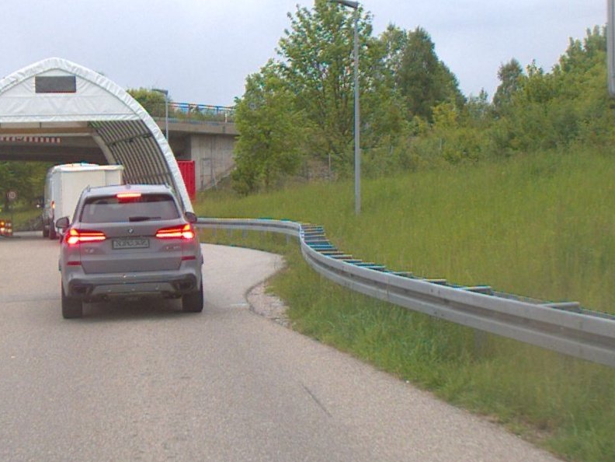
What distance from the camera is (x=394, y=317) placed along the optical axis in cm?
1275

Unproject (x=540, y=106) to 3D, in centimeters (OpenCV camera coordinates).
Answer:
(720, -370, 3994)

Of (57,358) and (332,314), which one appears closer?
(57,358)

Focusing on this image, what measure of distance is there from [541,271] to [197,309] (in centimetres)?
533

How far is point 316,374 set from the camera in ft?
37.4

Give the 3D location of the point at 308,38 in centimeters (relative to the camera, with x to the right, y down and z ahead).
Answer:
(5, -943, 6495)

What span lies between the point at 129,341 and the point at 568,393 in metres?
6.84

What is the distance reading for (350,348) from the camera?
12981mm

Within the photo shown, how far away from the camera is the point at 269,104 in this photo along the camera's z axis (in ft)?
197

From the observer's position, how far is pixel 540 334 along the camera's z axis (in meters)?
9.52

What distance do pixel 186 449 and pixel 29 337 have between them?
7.82 m

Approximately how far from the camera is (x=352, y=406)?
9.58 m

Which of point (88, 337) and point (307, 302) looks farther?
point (307, 302)

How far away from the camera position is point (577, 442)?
7877mm

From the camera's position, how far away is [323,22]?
65.7 metres

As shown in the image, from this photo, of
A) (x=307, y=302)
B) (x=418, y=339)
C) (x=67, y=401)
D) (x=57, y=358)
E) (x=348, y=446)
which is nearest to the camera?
(x=348, y=446)

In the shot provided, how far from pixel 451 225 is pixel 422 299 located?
1109cm

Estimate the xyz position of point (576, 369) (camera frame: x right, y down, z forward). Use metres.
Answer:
(1.88, 0.93, 9.07)

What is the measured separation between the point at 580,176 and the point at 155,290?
10.3 meters

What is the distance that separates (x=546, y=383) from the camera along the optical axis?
937cm

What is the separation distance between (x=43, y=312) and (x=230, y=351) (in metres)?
6.06

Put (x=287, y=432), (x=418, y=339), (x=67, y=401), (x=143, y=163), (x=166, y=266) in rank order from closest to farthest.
(x=287, y=432)
(x=67, y=401)
(x=418, y=339)
(x=166, y=266)
(x=143, y=163)

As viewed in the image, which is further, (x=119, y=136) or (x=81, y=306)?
(x=119, y=136)
